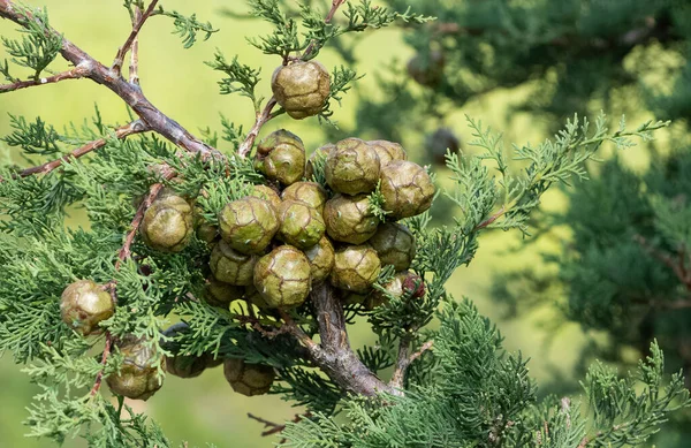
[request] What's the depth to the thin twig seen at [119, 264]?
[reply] I'd estimate 60.9 cm.
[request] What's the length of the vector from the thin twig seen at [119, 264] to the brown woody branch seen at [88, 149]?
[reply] Close to 6.4 cm.
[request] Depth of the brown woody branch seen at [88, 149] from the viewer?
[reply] Maybe 63.4 cm.
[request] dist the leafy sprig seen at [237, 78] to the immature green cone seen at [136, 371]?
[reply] About 16.0 cm apart.
